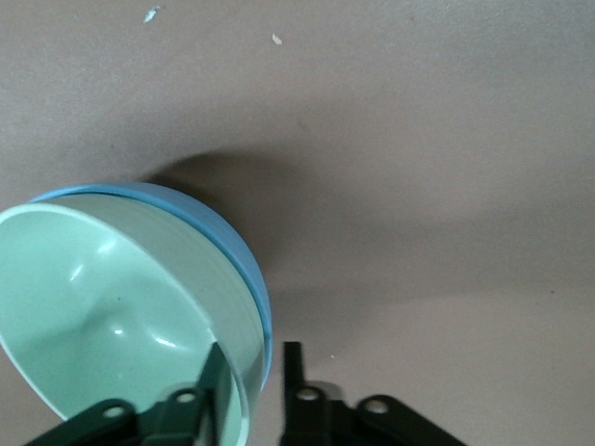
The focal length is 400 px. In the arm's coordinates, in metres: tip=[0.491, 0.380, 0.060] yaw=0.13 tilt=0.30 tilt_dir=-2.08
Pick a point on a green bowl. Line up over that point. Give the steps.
Green bowl: pixel (109, 298)
Spot straight below the gripper: (255, 364)
Gap right in the image ≈ -0.085 m
Gap up in the image ≈ 0.002 m
Image right, in the arm's axes = (cos(yaw), sin(yaw)) = (cos(0.13), sin(0.13)) = (0.992, 0.130)
Image up, in the arm's axes = (-sin(yaw), cos(yaw)) = (-0.130, 0.992)
Move = gap right × image right + gap up × image up = -0.085 × (0.992, 0.130) + 0.002 × (-0.130, 0.992) = (-0.085, -0.009) m
Target = tip + move = (0.491, 0.380) + (-0.085, -0.009) = (0.406, 0.371) m
Length of the move = √((-0.085)² + (-0.009)²) = 0.085 m
Lined up already (within 0.02 m)? 0.085 ≥ 0.02, so no
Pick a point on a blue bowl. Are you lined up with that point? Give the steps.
Blue bowl: pixel (183, 206)
Spot straight below the gripper: (255, 364)
Gap right in the image ≈ -0.029 m
Gap up in the image ≈ 0.062 m
Image right, in the arm's axes = (cos(yaw), sin(yaw)) = (cos(0.13), sin(0.13)) = (0.992, 0.130)
Image up, in the arm's axes = (-sin(yaw), cos(yaw)) = (-0.130, 0.992)
Move = gap right × image right + gap up × image up = -0.029 × (0.992, 0.130) + 0.062 × (-0.130, 0.992) = (-0.037, 0.058) m
Target = tip + move = (0.491, 0.380) + (-0.037, 0.058) = (0.454, 0.438) m
Length of the move = √((-0.037)² + 0.058²) = 0.069 m
Lined up (within 0.02 m)? 0.069 ≥ 0.02, so no
